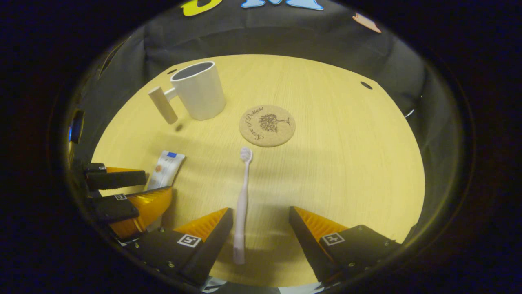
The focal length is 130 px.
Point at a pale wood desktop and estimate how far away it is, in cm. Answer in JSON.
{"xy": [347, 171], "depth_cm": 17.0}
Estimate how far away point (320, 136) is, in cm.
20.0
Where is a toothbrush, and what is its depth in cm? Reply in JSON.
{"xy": [243, 196], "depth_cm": 16.4}
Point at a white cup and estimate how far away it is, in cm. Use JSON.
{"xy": [200, 92], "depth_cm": 16.7}
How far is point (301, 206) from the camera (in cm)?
15.5
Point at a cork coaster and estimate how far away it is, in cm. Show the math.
Location: (267, 125)
Edges: (239, 125), (295, 125)
Span in pixels = 295 - 239 = 56 px
True span: about 9.3 cm
Depth = focal length * true span / span in pixels = 130 * 9.3 / 56 = 21.6 cm
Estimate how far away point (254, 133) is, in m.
0.21
